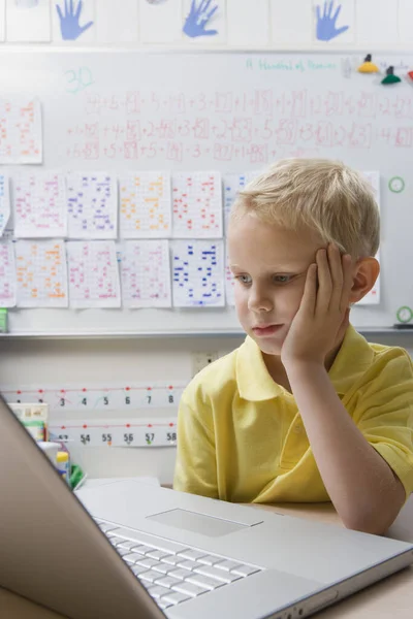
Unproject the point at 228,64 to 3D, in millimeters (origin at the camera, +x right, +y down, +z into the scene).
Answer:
(73, -804, 2365)

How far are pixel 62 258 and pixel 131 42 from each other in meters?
0.74

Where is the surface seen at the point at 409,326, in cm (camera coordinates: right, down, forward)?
(67, 6, 238)

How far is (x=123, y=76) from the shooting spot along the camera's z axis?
2342 mm

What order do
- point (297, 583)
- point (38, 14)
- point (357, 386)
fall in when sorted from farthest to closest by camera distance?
point (38, 14) → point (357, 386) → point (297, 583)

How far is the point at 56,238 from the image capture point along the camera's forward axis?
2.34 metres

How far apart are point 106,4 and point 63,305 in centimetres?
98

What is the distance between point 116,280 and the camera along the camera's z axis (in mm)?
2332

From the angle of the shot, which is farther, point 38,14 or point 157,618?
point 38,14

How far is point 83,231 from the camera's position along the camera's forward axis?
7.68ft

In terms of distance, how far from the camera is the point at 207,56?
236cm

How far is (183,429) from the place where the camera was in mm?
1061

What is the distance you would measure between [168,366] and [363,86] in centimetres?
114

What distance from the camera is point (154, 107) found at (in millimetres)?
2354

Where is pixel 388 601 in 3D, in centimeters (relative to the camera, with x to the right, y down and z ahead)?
(13, 21, 52)

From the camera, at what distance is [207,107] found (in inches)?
93.0

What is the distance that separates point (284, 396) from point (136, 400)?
56.5 inches

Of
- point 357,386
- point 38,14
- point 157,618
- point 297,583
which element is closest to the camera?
point 157,618

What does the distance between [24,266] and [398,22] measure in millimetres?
1485

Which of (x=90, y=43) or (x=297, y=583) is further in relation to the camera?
(x=90, y=43)

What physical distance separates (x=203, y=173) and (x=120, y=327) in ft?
1.88

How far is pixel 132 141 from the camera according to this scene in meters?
2.35
